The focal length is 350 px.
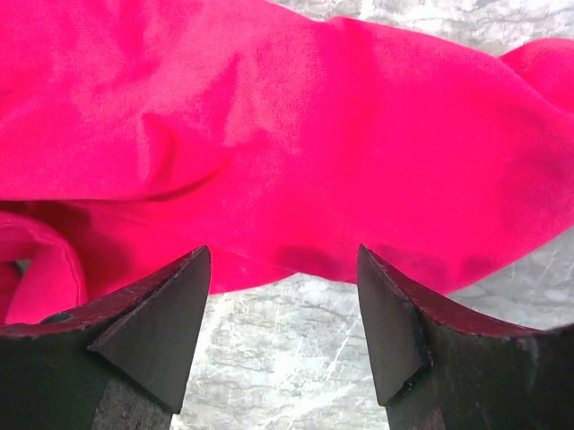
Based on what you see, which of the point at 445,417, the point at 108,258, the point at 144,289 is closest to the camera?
the point at 445,417

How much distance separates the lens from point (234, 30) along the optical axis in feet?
0.551

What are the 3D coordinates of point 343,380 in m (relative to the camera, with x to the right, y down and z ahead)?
(0.029, 0.098, 0.206)

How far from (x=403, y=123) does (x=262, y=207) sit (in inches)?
3.11

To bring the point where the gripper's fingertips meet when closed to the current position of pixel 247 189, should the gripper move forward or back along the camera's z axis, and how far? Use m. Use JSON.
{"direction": "forward", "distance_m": 0.032}

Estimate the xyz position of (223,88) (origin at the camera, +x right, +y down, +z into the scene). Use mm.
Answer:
(-34, -61, 171)

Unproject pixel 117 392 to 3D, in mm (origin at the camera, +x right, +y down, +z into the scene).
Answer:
(-37, 38, 74)

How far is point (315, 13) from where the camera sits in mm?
172

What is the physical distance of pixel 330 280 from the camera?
7.73 inches

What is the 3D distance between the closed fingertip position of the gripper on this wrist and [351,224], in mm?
47

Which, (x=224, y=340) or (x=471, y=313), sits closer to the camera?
(x=471, y=313)

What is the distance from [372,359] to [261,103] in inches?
4.73

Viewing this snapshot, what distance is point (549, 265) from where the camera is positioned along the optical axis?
168 mm

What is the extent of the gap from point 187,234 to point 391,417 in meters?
0.136

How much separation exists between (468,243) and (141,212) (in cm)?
17.1

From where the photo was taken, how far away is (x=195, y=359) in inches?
9.05

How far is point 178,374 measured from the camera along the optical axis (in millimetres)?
111

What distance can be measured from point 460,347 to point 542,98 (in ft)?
0.439

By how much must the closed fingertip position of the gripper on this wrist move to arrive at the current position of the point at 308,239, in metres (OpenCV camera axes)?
(0.013, -0.005, 0.034)

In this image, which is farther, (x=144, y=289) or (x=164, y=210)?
(x=164, y=210)

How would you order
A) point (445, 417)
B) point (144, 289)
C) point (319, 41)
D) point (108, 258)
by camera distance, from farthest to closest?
point (108, 258)
point (319, 41)
point (144, 289)
point (445, 417)

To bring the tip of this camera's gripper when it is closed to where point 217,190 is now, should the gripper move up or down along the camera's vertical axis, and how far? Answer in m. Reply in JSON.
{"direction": "up", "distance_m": 0.030}

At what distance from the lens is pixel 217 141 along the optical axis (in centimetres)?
17.5

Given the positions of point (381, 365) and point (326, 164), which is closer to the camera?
point (381, 365)

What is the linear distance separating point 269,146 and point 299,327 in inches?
4.19

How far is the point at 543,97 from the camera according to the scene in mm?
145

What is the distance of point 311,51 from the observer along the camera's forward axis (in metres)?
0.157
